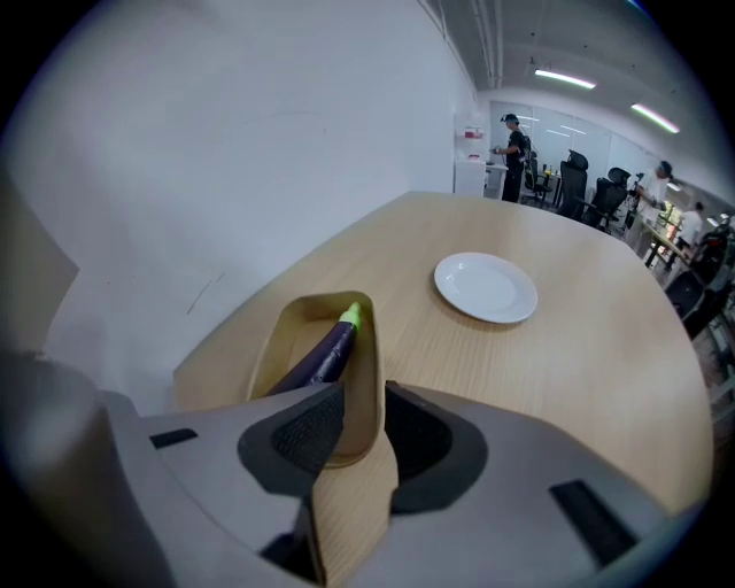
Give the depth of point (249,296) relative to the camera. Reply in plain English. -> Point (249,296) has a depth from the camera of 31.3 centimetres.
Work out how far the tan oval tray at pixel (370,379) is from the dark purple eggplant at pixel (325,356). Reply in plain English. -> As the crow flies, the tan oval tray at pixel (370,379) to the dark purple eggplant at pixel (325,356) is 5.5 centimetres.
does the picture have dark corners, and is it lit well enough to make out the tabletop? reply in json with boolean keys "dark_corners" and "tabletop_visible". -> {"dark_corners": true, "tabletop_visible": true}
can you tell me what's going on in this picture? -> a gripper is reaching over a light wood table that has a tan container with an eggplant in it and a white plate, with people and office chairs in the background.
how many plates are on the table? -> just one
